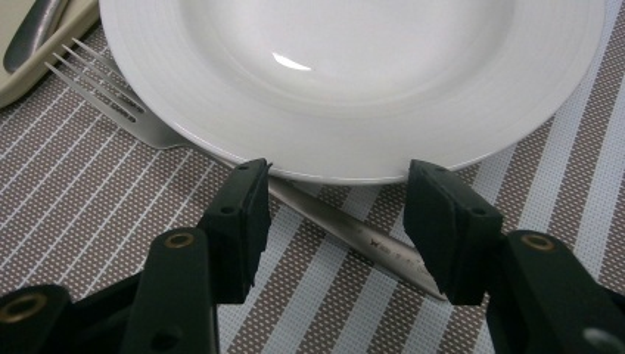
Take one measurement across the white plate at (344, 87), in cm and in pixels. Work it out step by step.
True size ≈ 16.2 cm
Edges: (137, 92), (571, 92)
Size in the image = 571 - 137 = 434 px
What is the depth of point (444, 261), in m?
0.077
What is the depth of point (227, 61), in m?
0.143
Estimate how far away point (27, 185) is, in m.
0.144
